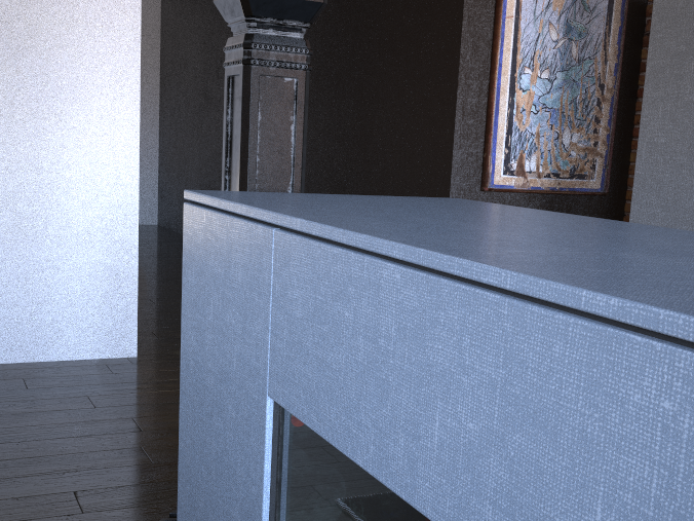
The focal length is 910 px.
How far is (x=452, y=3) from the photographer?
4.44 metres

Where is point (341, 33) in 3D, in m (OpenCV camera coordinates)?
(-0.03, -1.36, 5.58)

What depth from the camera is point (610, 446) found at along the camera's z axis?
2.19ft

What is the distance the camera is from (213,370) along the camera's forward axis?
1.57 m

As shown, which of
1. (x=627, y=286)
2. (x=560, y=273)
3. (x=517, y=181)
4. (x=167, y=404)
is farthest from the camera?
(x=517, y=181)

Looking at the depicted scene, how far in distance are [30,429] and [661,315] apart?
103 inches

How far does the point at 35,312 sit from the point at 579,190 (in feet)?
8.96

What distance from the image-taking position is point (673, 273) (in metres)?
0.83

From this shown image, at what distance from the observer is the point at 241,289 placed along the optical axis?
4.69 ft

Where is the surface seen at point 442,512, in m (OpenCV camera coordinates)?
(0.09, 0.25, 0.88)

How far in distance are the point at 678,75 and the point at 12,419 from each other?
9.22 ft

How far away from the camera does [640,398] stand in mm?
641

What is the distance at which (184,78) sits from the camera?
8.76 meters

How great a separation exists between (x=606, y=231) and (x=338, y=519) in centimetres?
54

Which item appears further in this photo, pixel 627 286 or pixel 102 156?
pixel 102 156

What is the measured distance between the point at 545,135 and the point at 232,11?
9.47ft

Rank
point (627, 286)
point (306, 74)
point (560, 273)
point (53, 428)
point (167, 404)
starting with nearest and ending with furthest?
1. point (627, 286)
2. point (560, 273)
3. point (306, 74)
4. point (53, 428)
5. point (167, 404)

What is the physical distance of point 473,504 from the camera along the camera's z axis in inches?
32.8

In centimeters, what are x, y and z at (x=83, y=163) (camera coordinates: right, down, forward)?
(-106, -39, 371)

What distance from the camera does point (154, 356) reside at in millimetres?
3934

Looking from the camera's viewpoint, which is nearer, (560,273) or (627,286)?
(627,286)

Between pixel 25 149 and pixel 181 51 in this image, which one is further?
pixel 181 51

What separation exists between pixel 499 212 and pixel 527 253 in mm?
657
